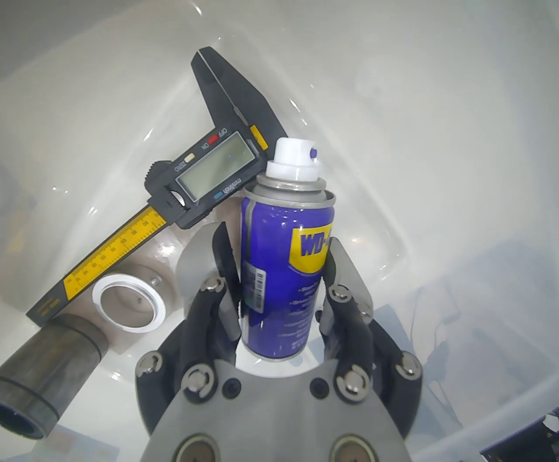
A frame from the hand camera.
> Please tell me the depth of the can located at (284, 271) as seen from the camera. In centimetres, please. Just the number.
10
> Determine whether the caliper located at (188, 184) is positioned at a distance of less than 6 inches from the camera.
yes
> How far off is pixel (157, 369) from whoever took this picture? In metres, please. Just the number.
0.07
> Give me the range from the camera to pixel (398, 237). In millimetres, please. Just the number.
142
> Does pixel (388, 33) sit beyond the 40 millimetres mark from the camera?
yes
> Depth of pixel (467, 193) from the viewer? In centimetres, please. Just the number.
13
